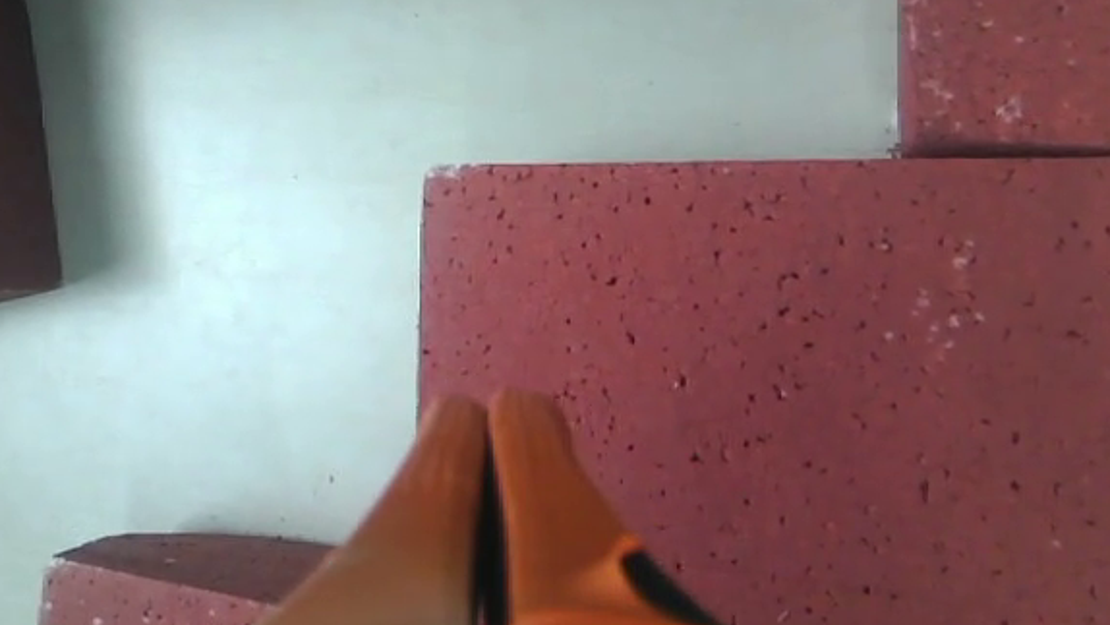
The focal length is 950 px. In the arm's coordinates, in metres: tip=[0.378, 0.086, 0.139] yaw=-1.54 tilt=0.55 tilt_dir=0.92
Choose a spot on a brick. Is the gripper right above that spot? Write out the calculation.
Brick: pixel (770, 389)
Going straight down, the gripper lands at: (686, 343)
Offset right in the picture: about 0.019 m
Offset up in the picture: about -0.009 m
Picture right, in the arm's axes = (cos(yaw), sin(yaw)) = (cos(-1.54), sin(-1.54)) = (0.031, -1.000)
Picture up, in the arm's axes = (-sin(yaw), cos(yaw)) = (1.000, 0.031)
Move = offset right * picture right + offset up * picture up = 0.019 * (0.031, -1.000) + (-0.009) * (1.000, 0.031) = (-0.008, -0.019) m
Goal = tip + move = (0.378, 0.086) + (-0.008, -0.019) = (0.370, 0.067) m
Distance to move = sqrt((-0.008)^2 + (-0.019)^2) = 0.021 m
Lined up (within 0.02 m)? 0.021 >= 0.02, so no
